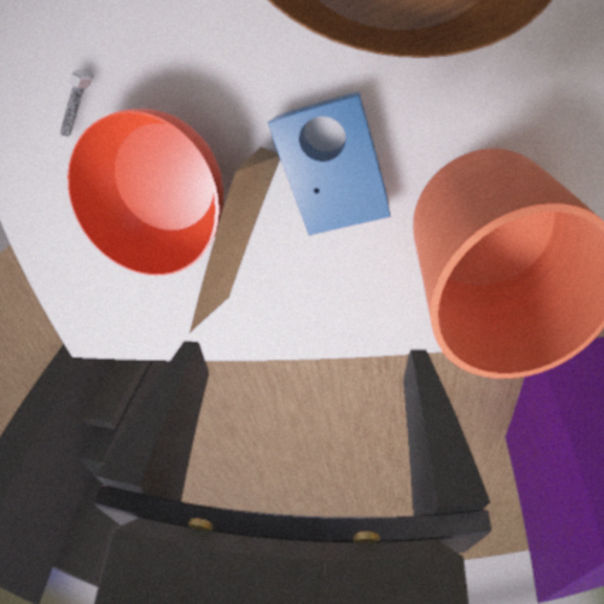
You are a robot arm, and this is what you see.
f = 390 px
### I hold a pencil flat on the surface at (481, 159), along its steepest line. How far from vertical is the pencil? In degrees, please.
approx. 0°

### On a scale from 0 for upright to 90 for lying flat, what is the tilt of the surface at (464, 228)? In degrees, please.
approx. 0°

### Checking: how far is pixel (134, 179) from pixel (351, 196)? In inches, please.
approx. 6.1 inches

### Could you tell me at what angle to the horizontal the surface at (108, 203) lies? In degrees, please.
approx. 57°

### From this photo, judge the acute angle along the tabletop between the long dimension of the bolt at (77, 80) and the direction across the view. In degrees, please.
approx. 60°

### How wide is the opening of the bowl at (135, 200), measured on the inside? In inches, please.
approx. 4.3 inches

